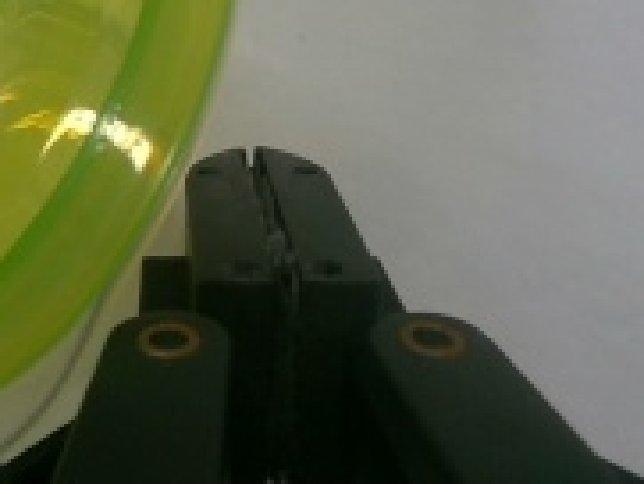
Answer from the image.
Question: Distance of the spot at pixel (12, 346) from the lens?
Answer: Maybe 10.1 cm.

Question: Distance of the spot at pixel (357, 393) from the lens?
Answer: Maybe 7.7 cm.

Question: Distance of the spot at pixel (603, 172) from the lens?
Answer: Maybe 12.4 cm.

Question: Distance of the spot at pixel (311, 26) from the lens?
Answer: Maybe 13.4 cm.

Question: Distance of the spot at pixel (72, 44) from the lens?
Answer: Maybe 12.5 cm.

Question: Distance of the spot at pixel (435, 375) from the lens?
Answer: Maybe 7.1 cm.

